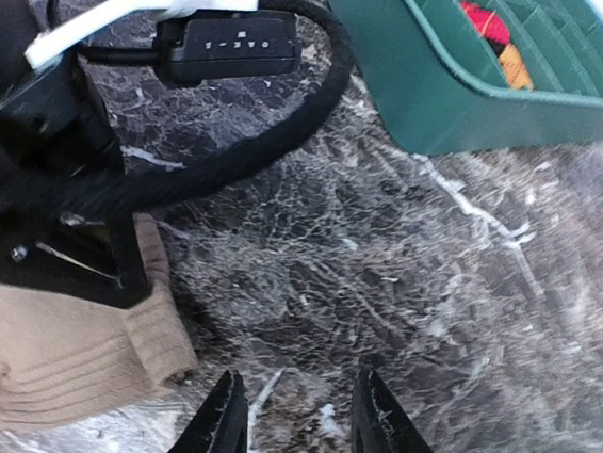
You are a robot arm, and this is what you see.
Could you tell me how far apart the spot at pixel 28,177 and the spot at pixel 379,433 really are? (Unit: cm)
10.7 cm
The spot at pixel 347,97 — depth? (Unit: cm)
23.3 cm
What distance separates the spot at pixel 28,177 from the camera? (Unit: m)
0.075 m
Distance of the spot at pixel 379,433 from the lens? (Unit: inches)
2.9 in
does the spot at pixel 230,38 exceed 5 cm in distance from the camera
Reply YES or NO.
YES
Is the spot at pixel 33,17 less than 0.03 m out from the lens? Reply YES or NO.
NO
